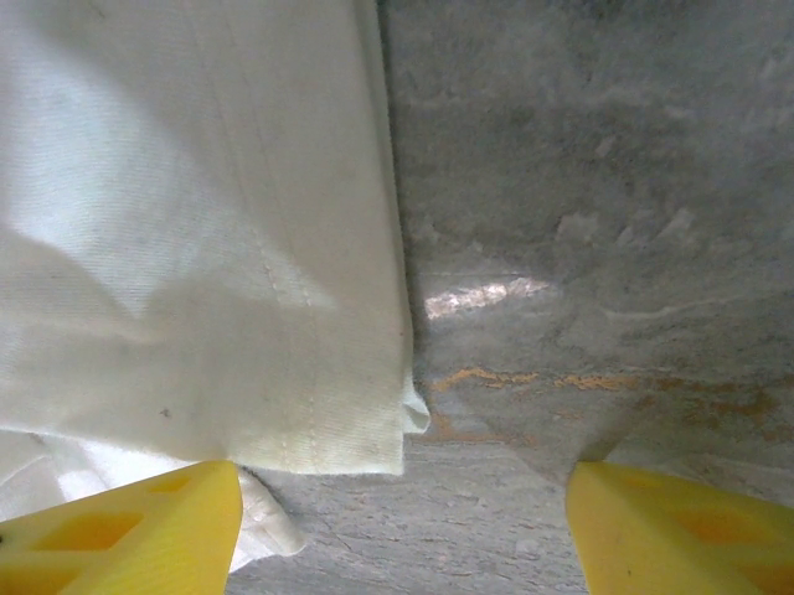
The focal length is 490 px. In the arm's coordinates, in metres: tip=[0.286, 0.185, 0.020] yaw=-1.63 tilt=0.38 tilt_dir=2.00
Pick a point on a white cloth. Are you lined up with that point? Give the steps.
White cloth: at (202, 284)
Spot straight below the gripper: (416, 448)
Gap right in the image ≈ -0.040 m
Gap up in the image ≈ 0.035 m
Image right, in the arm's axes = (cos(yaw), sin(yaw)) = (cos(-1.63), sin(-1.63)) = (-0.059, -0.998)
Image up, in the arm's axes = (-sin(yaw), cos(yaw)) = (0.998, -0.059)
Move = gap right × image right + gap up × image up = -0.040 × (-0.059, -0.998) + 0.035 × (0.998, -0.059) = (0.037, 0.038) m
Target = tip + move = (0.286, 0.185) + (0.037, 0.038) = (0.323, 0.223) m
Length of the move = √(0.037² + 0.038²) = 0.053 m
Lined up (within 0.02 m)? 0.053 ≥ 0.02, so no
